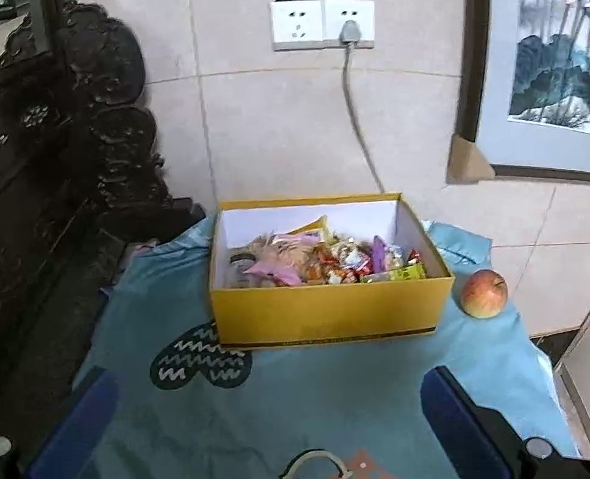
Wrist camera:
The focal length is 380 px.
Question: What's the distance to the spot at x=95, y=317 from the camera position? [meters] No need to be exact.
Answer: 0.51

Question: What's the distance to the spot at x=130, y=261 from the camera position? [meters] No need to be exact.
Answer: 0.64

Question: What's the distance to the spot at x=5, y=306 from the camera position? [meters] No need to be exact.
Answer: 0.35

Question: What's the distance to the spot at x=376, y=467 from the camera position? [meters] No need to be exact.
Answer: 0.38

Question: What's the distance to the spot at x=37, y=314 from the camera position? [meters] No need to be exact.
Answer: 0.41

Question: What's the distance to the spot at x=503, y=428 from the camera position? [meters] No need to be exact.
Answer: 0.07

